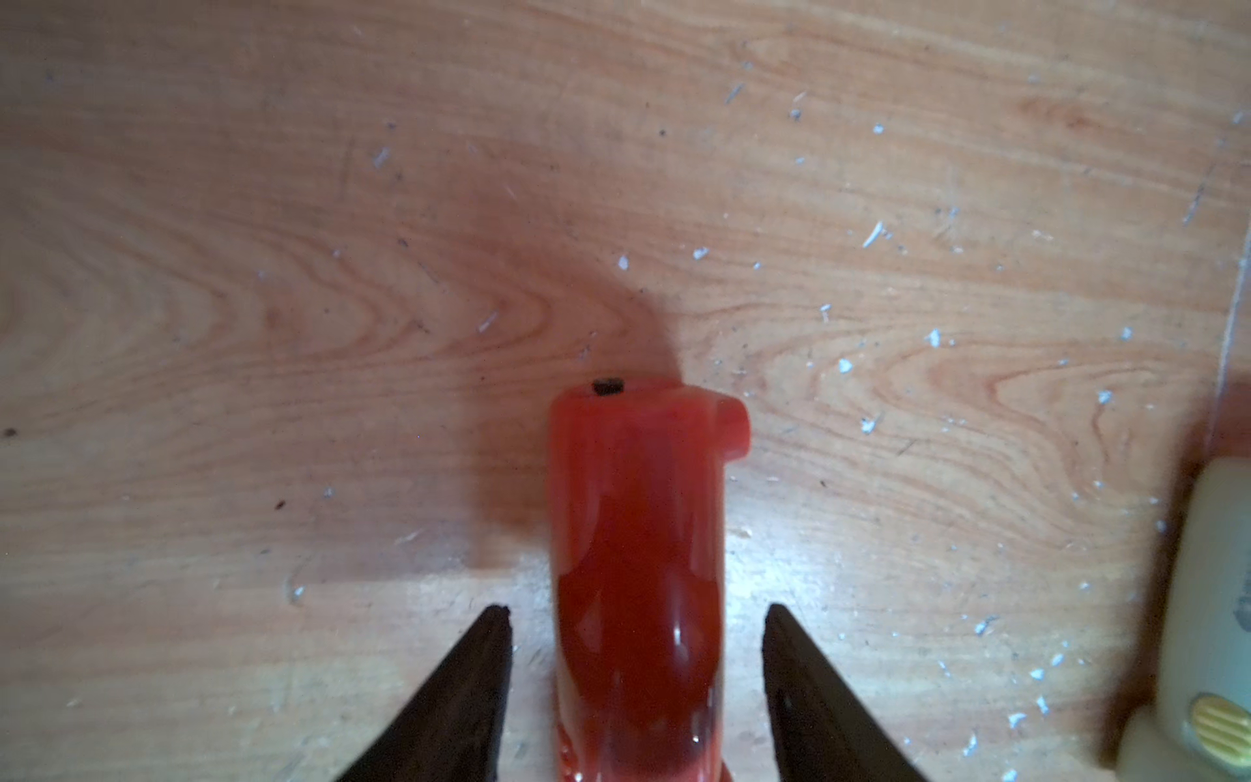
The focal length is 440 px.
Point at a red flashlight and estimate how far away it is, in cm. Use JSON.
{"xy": [636, 542], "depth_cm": 7.5}
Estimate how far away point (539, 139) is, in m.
0.093
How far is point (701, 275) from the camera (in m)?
0.104
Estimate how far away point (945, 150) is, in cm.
11.1
